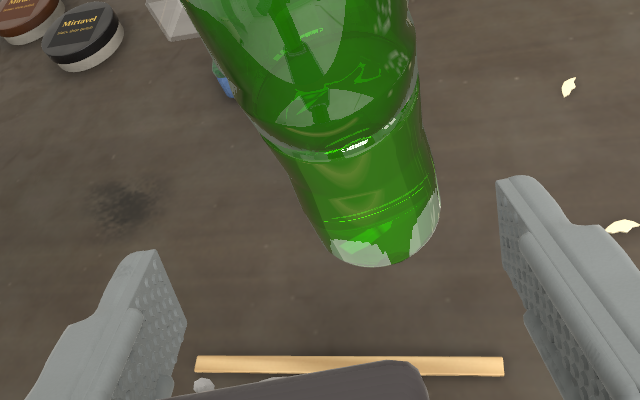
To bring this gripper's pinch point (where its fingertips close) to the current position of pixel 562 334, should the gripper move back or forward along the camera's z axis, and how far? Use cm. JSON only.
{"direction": "back", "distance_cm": 4.6}

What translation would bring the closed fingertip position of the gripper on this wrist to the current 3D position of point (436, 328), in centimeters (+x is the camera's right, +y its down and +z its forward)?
(6.3, 5.7, 15.2)

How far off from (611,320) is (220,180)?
34.8 centimetres

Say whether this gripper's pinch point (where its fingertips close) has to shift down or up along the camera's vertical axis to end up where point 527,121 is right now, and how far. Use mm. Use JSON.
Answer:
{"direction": "up", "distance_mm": 69}

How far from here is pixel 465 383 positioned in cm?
29.0

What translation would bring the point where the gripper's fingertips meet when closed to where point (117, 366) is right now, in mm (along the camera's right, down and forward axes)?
(-46, 19, -41)

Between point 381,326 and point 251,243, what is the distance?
4.34 inches

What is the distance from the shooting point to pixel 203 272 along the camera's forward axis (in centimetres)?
37.5

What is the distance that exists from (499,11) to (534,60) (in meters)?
0.06

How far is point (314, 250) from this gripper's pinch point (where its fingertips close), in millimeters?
204

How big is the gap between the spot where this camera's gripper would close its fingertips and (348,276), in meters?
0.19

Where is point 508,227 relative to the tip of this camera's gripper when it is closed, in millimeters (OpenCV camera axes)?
(45, -9, -18)

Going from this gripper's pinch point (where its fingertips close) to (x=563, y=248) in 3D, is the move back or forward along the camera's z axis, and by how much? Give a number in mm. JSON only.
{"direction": "back", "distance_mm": 44}

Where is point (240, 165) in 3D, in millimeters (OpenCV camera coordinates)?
(-61, -26, 420)

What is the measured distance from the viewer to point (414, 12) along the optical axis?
0.46 m

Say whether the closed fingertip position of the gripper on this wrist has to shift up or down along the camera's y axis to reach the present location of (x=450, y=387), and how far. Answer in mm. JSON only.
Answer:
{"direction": "down", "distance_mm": 83}

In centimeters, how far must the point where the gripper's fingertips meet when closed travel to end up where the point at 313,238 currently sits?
20.8

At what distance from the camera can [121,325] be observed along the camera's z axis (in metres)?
0.13

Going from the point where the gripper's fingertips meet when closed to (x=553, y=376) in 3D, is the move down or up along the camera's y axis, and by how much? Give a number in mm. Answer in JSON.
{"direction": "down", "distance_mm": 22}

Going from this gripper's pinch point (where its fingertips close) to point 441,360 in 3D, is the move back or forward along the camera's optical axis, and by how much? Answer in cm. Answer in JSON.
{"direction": "forward", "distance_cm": 13.9}
